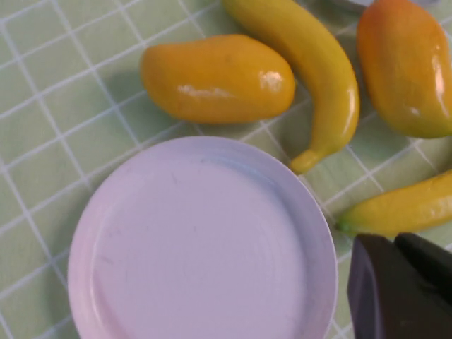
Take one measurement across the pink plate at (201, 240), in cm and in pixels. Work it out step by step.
True size ≈ 18.4 cm
Edges: (73, 237), (331, 237)
Size in the image = 331 - 73 = 258 px
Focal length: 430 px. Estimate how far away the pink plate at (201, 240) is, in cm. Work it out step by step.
Distance from the camera = focal length · true size / size in the image = 430 · 18.4 / 258 = 30.7 cm
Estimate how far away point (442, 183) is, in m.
0.316
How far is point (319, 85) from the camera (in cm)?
32.9
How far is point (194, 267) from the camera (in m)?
0.315
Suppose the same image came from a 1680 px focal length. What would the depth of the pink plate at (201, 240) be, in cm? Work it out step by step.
Distance from the camera = focal length · true size / size in the image = 1680 · 18.4 / 258 = 119.8 cm
